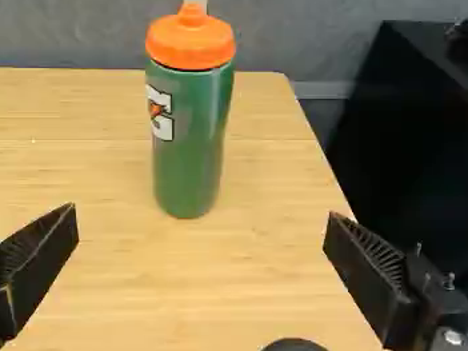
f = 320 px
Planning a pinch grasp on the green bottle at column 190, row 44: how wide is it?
A gripper closing on the green bottle at column 190, row 44 needs an opening of about 6.7 centimeters.
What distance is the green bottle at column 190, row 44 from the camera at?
The green bottle at column 190, row 44 has a depth from the camera of 23.5 centimeters.
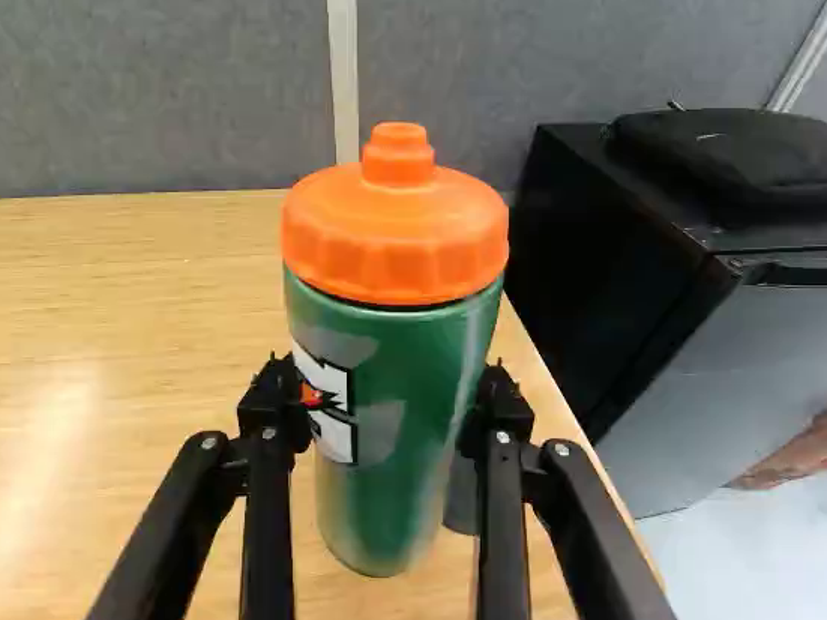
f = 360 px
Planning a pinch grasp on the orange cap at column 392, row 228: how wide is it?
A gripper closing on the orange cap at column 392, row 228 needs an opening of about 6.2 centimeters.
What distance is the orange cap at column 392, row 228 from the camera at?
The orange cap at column 392, row 228 has a depth from the camera of 8.8 centimeters.
